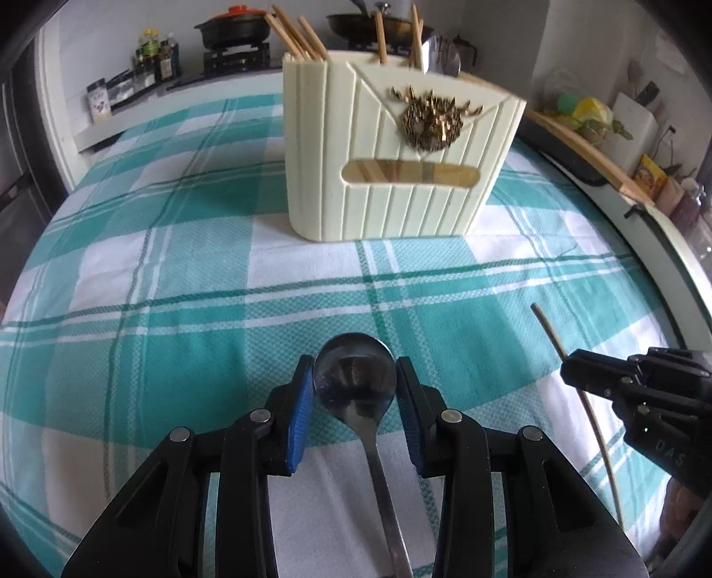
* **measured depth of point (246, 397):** 0.126 m
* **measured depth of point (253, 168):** 0.255 m
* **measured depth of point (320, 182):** 0.155 m
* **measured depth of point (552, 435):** 0.120 m
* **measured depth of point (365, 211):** 0.178 m
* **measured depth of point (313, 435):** 0.119 m
